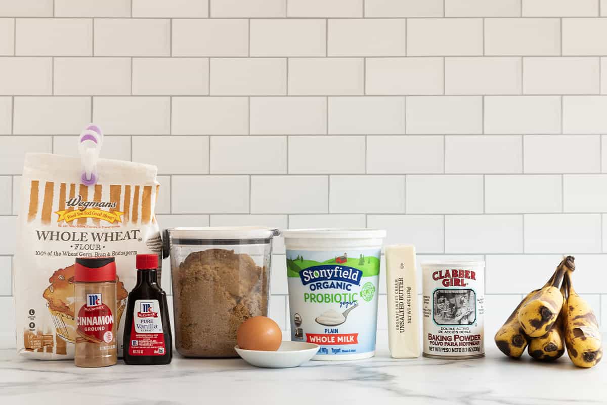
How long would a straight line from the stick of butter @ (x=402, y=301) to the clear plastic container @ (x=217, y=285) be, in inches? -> about 7.9 in
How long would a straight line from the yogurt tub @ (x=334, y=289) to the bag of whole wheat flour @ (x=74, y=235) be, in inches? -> about 11.3 in
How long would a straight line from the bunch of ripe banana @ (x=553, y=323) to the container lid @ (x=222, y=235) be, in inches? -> about 14.4 in
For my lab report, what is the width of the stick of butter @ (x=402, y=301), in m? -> about 0.032 m
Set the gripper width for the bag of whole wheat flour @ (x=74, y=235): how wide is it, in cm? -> about 13.9 cm
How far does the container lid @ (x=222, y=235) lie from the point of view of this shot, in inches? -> about 37.7 in
